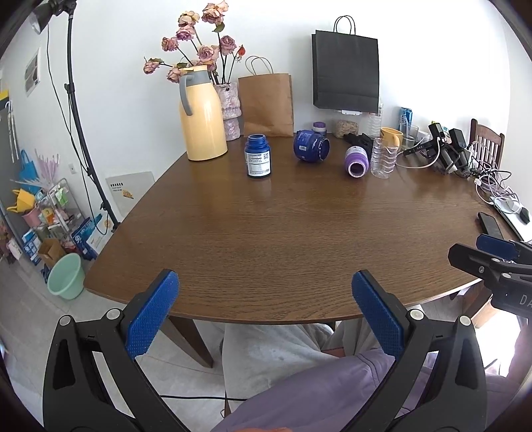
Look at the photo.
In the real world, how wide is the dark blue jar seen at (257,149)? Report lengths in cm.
5.9
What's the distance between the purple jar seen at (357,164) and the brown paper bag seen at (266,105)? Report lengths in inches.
18.3
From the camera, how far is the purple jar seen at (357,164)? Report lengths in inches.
17.9
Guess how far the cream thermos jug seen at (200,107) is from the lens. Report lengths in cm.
53.1
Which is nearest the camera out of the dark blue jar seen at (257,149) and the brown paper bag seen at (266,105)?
dark blue jar
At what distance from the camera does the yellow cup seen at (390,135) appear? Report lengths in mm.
595
